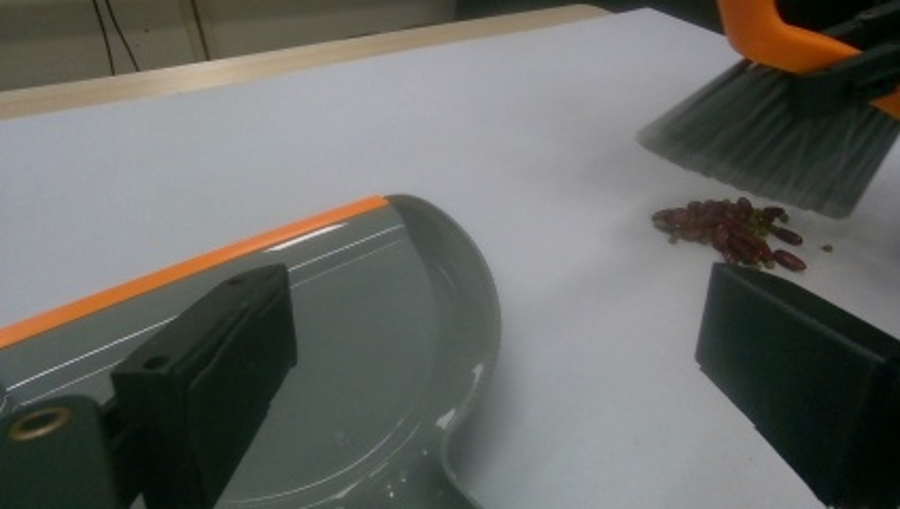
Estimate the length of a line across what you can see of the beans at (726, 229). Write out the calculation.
Physical span ~ 9.0 cm
Opposite edges: (654, 223), (801, 237)
Span in pixels = sqrt((801 - 654)**2 + (237 - 223)**2) = 148 px
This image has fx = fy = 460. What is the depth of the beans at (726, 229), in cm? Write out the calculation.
Depth = focal length * physical span / span in pixels = 460 * 9.0 / 148 = 28.0 cm
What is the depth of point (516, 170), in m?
0.299
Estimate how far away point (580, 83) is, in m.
0.414
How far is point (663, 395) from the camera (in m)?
0.188
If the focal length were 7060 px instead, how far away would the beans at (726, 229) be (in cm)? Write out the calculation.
Depth = focal length * physical span / span in pixels = 7060 * 9.0 / 148 = 429.3 cm
